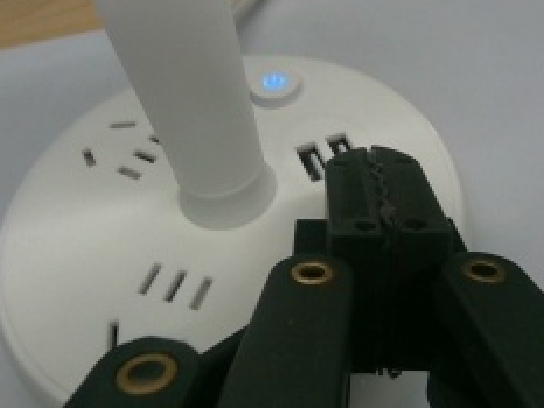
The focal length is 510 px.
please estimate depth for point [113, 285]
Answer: Around 0.118 m.
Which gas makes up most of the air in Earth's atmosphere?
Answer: Nitrogen makes up most of the air in Earth's atmosphere.
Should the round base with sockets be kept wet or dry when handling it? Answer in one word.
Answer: Dry
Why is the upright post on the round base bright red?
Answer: The post isn't red; it is white.
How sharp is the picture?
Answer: Slightly blurry and low resolution
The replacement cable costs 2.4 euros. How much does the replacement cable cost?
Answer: The replacement cable costs 2.4 euros.
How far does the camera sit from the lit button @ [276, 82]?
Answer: Around 0.150 m.
